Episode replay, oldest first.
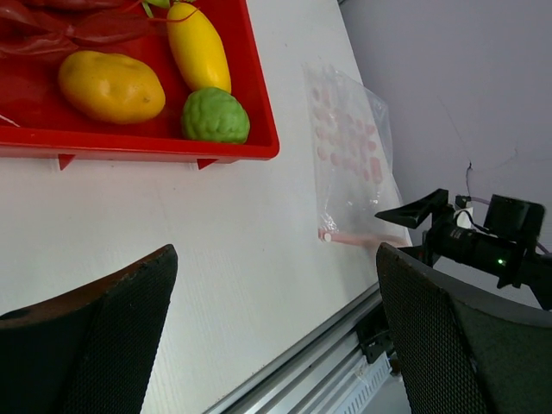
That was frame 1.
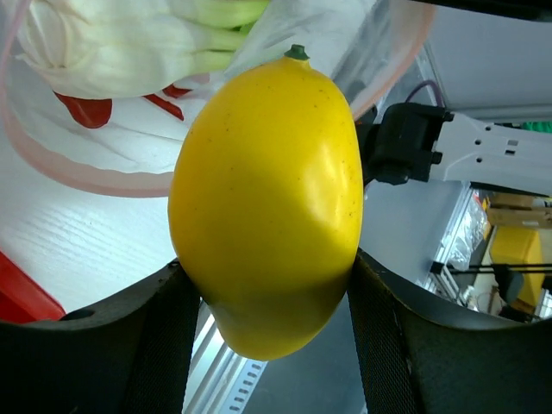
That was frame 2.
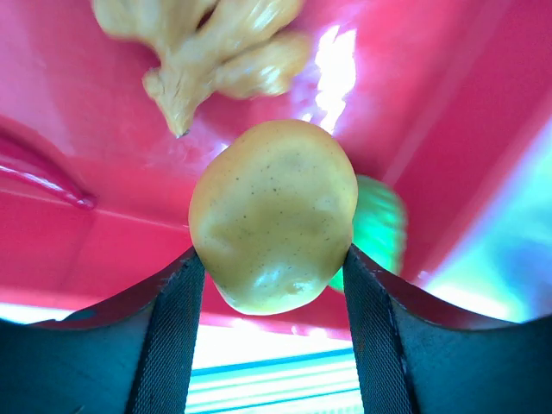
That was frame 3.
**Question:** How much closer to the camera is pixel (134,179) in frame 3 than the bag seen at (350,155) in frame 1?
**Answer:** 48.3 centimetres

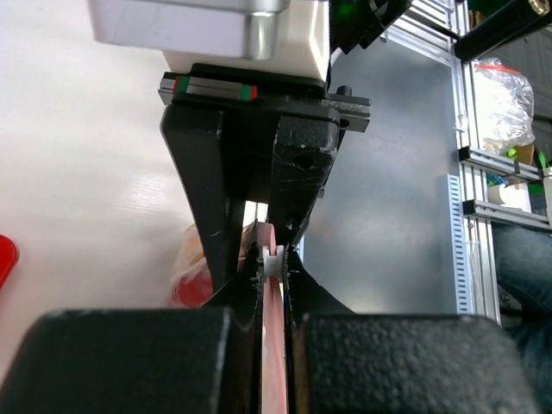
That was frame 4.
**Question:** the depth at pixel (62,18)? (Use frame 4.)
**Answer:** 45.1 centimetres

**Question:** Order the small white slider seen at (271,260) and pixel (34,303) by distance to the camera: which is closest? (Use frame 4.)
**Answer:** the small white slider seen at (271,260)

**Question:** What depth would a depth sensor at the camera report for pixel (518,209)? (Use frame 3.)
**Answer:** 29.6 centimetres

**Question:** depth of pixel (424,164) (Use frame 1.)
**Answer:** 85.1 centimetres

